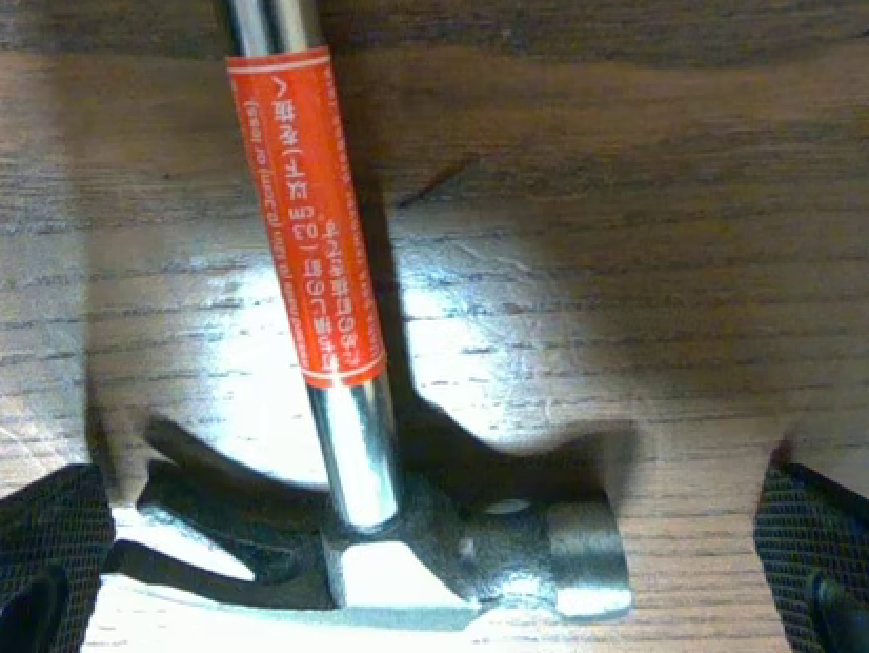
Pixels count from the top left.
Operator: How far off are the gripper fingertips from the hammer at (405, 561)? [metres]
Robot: 0.011 metres.
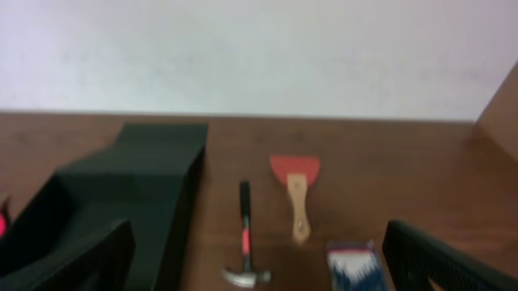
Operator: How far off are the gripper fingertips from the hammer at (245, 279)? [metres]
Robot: 0.293 metres.
